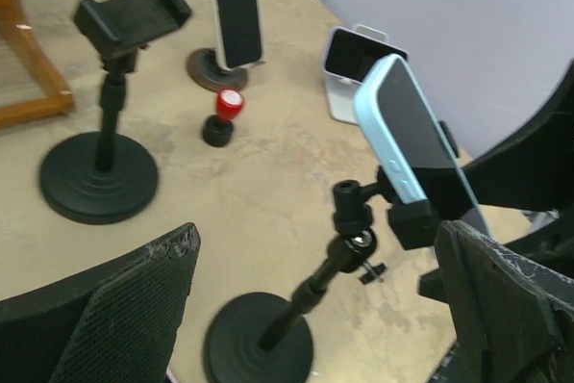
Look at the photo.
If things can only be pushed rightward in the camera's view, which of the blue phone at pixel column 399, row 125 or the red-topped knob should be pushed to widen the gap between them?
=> The blue phone
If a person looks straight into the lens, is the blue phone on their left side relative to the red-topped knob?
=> Yes
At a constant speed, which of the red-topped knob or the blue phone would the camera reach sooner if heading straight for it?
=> The blue phone
